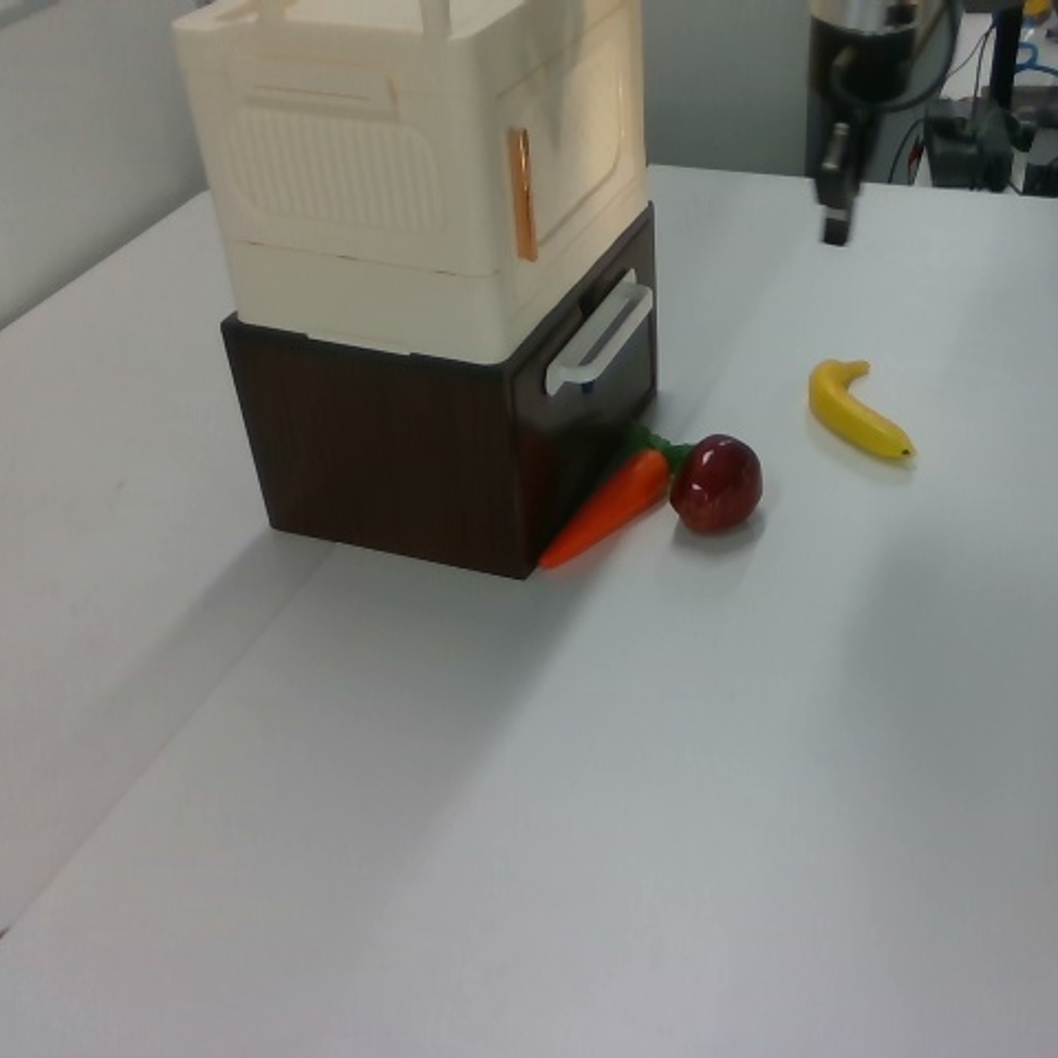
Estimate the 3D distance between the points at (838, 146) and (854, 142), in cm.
1.8
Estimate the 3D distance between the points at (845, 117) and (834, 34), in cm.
5.9
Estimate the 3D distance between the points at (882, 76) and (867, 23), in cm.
4.5
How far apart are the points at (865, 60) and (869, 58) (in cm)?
0.3
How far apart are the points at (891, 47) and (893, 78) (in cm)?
2.4
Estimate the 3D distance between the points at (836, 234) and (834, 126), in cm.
10.2
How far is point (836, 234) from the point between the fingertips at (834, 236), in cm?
1.7
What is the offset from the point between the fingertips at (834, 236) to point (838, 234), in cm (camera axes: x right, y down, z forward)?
0.1, 0.2, -1.8
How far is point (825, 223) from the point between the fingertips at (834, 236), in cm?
2.3
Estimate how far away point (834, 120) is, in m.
0.994
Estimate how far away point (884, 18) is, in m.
0.934
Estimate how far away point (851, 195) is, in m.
1.050
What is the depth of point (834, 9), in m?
0.940
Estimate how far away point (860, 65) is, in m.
0.963
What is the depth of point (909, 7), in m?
0.935
